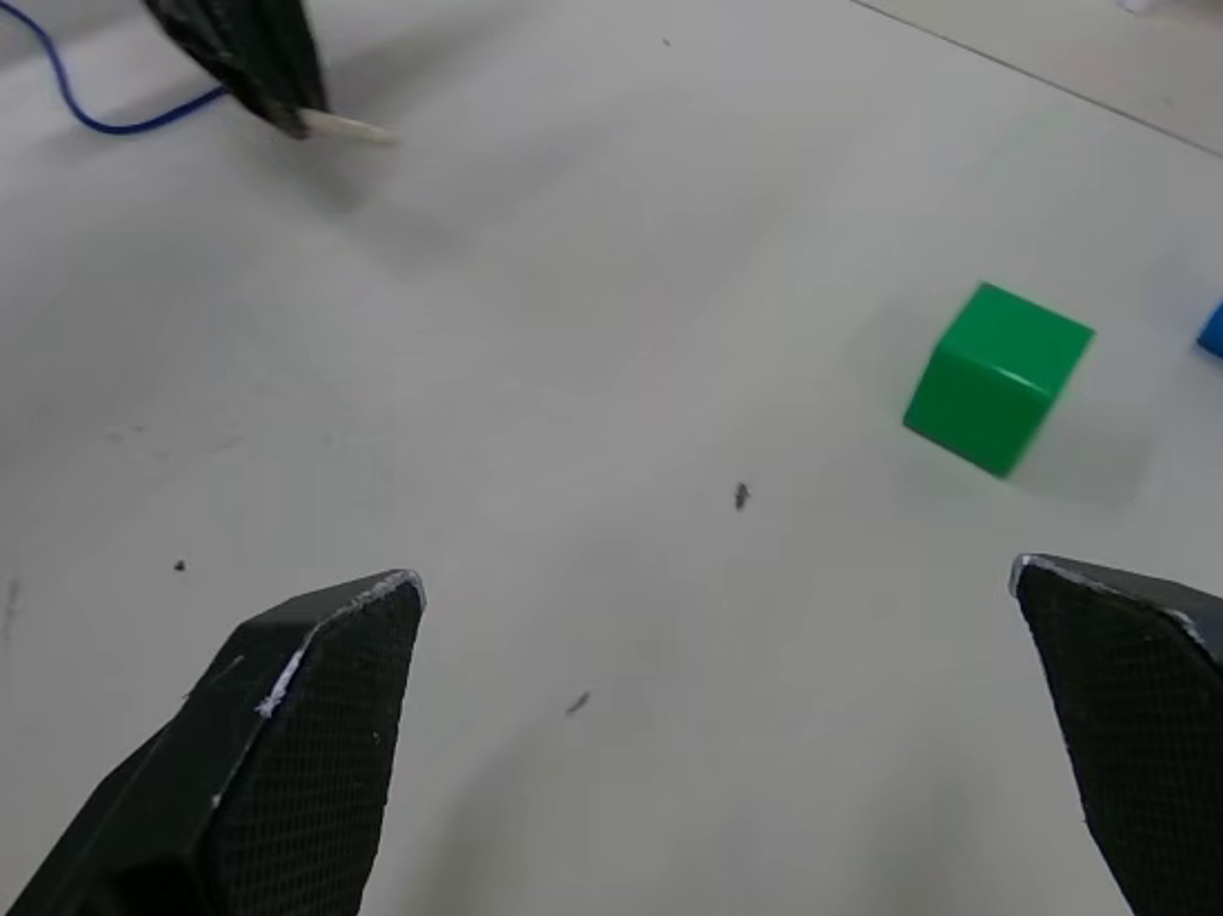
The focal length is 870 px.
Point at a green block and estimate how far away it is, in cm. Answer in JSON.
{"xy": [995, 374], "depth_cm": 19.9}
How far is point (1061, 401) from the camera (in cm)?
23.2
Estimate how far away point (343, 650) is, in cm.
7.9
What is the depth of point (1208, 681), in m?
0.07
